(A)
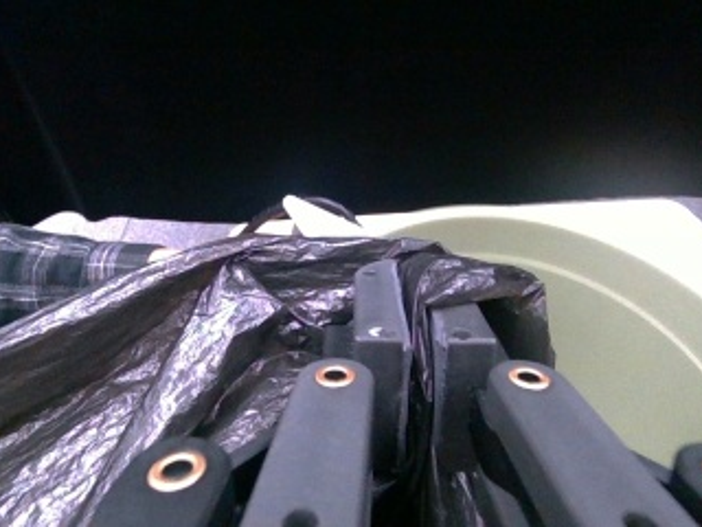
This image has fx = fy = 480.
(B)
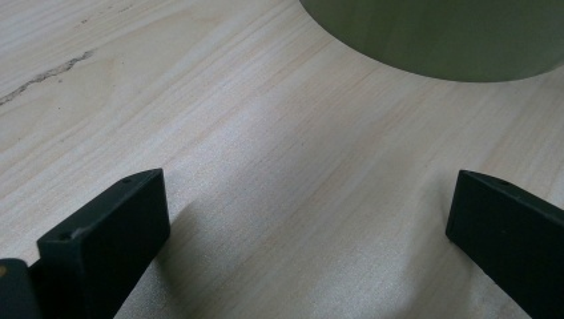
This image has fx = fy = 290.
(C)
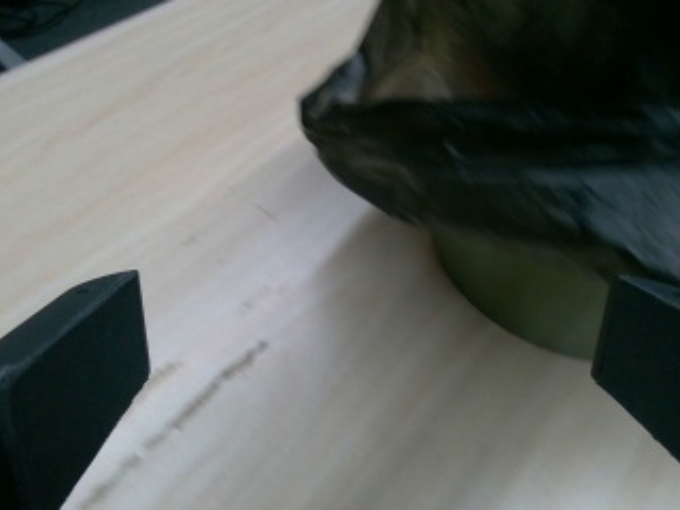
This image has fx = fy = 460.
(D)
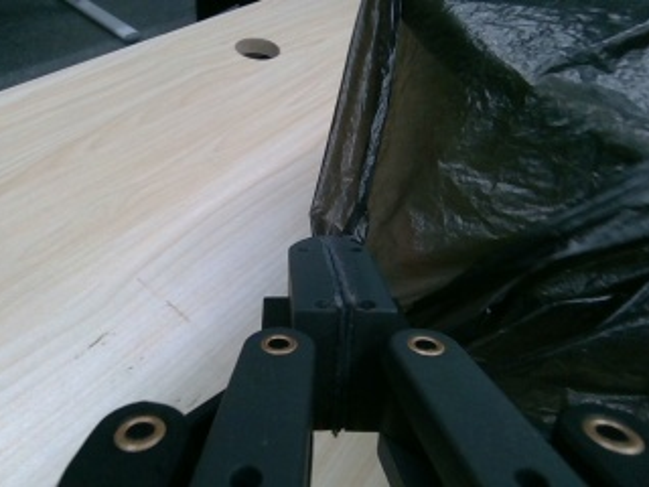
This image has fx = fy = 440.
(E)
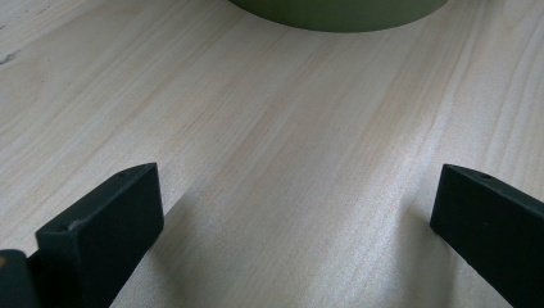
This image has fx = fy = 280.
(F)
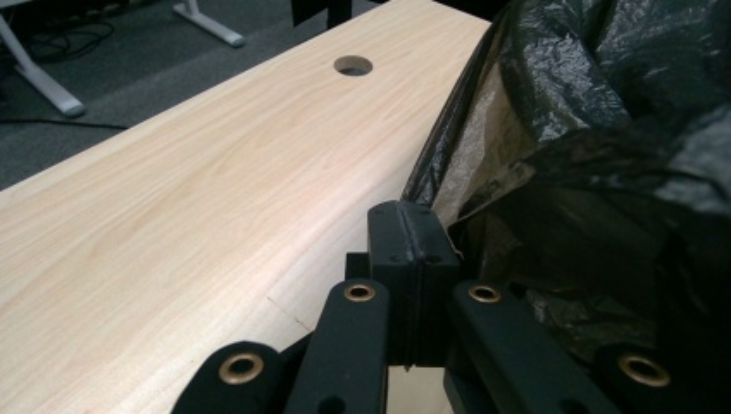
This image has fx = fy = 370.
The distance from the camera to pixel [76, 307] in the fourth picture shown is 0.24 m.
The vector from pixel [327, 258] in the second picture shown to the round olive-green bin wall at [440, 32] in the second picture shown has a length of 0.09 m.
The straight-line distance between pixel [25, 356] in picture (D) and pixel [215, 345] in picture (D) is 0.10 m.
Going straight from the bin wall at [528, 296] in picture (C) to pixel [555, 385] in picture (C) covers 0.05 m.
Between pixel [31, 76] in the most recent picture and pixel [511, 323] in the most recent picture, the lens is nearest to pixel [511, 323] in the most recent picture.
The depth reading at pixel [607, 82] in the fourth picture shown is 0.14 m.
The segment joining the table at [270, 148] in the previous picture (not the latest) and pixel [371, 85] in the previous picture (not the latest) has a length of 0.06 m.
